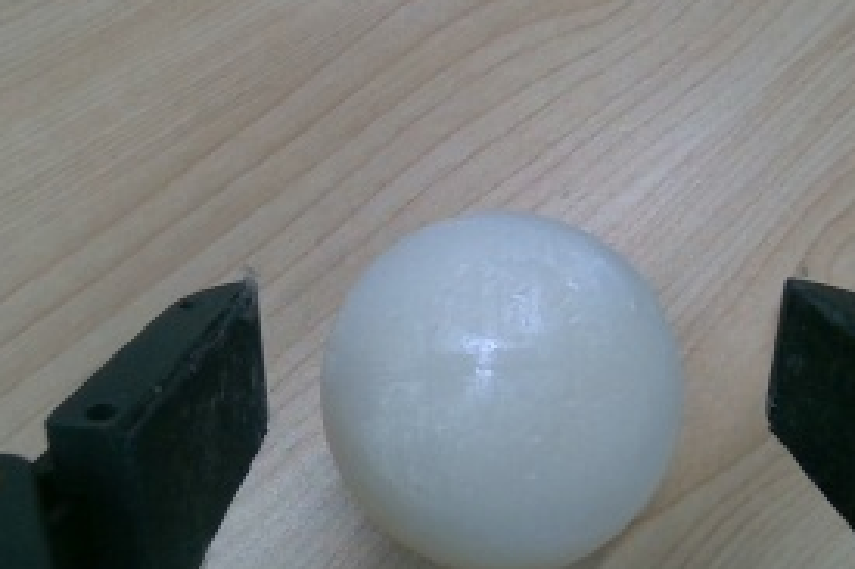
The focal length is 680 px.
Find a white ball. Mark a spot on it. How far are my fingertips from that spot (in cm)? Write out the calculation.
Where the fingertips would meet: at (509, 318), depth ≈ 11.2 cm
White ball: at (499, 387), depth ≈ 11.2 cm
Forward = object depth − fingertip depth = 11.2 − 11.2 = 0.0 cm
Right of the fingertips ≈ -0.2 cm
Down from the fingertips ≈ 1.1 cm
Distance = √(forward² + right² + down²) = √(0.0² + (-0.2)² + 1.1²) = 1.1 cm
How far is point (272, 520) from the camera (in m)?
0.14
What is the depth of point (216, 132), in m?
0.17
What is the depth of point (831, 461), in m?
0.08
